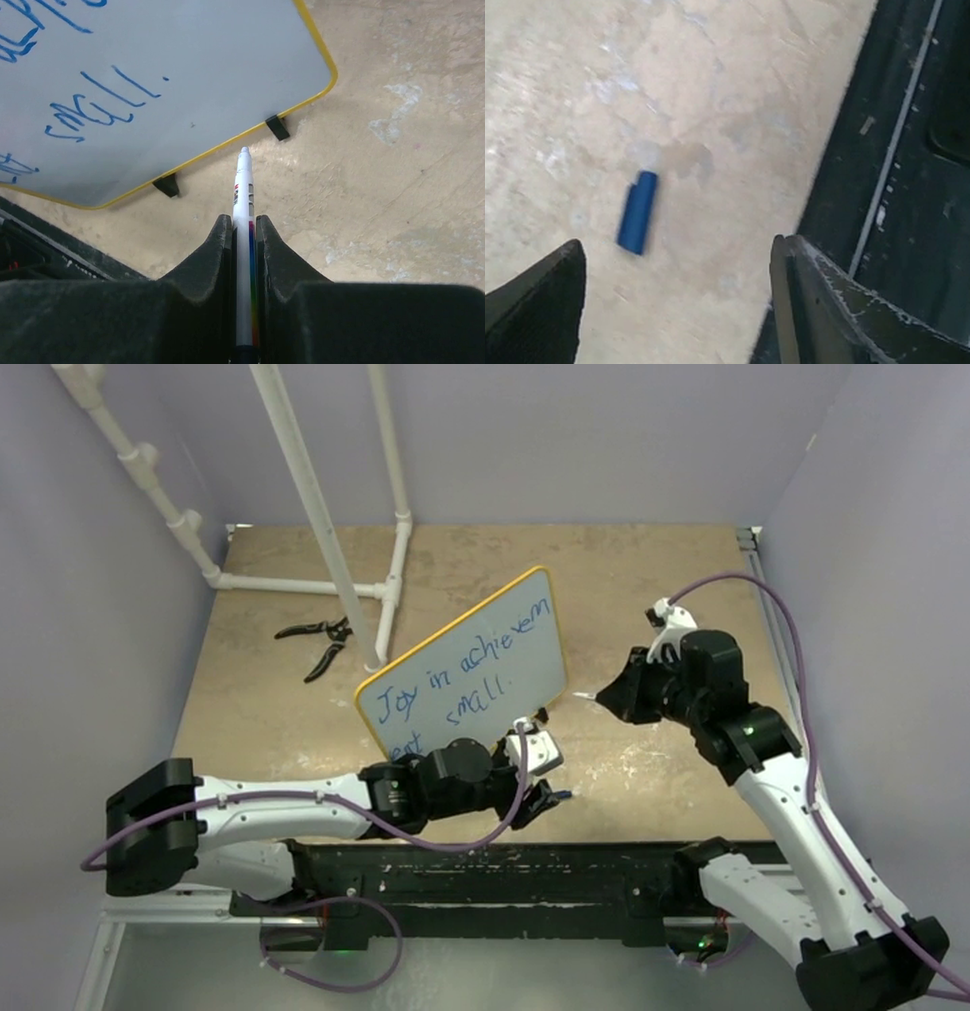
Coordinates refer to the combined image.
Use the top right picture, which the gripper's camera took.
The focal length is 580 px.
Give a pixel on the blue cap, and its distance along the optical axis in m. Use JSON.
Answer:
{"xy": [637, 212], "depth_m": 0.287}

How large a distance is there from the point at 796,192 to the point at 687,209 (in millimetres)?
58

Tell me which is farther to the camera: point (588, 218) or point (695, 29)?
point (695, 29)

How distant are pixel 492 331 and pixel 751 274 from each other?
211mm

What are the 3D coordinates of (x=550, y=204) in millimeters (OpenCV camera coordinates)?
(-89, 11, 291)

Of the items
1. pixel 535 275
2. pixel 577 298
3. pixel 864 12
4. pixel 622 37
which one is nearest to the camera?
pixel 535 275

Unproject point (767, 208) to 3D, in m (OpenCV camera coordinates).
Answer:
(0.020, 0.013, 0.304)

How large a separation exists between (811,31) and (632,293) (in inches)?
7.04

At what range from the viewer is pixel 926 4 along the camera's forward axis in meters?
0.350

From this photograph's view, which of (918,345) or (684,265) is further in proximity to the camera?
(684,265)

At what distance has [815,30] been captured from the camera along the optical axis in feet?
1.104

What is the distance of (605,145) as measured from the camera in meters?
0.303

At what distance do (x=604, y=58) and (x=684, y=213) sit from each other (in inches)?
3.87

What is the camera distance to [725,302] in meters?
0.288

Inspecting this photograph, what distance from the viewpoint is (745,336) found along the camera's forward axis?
0.285 metres

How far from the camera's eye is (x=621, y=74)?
1.034 feet

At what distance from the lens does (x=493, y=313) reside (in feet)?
0.316

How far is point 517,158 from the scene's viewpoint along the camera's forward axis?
29.6 centimetres
